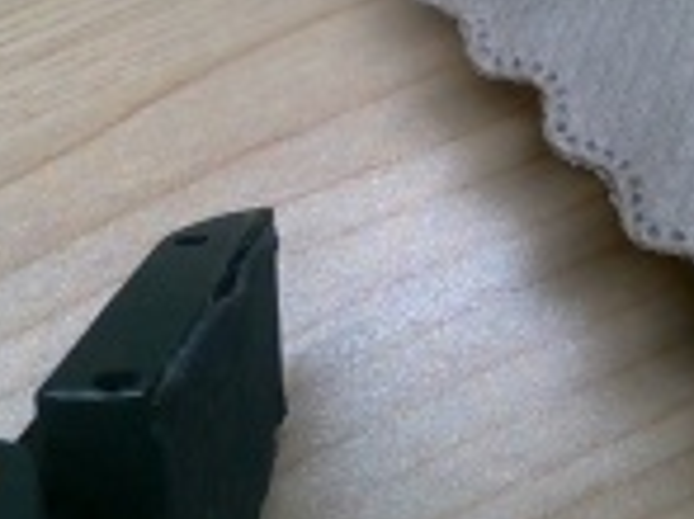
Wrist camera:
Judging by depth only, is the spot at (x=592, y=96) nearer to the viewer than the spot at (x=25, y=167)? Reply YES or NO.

YES

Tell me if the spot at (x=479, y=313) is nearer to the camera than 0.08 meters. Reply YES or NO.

NO

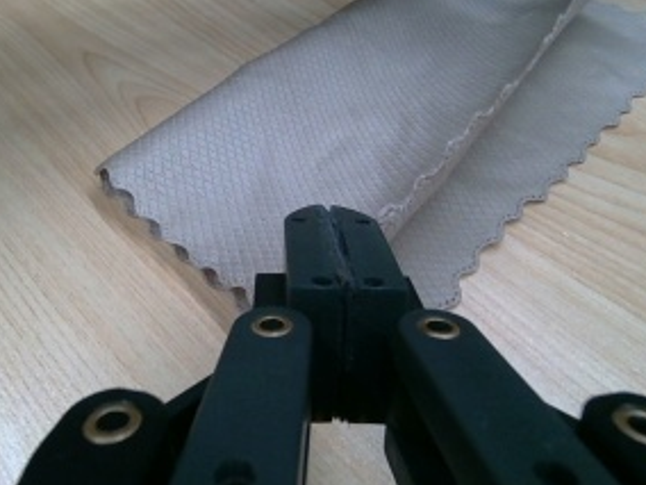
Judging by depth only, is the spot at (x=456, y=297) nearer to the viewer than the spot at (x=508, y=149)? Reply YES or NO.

YES

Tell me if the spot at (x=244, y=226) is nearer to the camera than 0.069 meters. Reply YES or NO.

NO

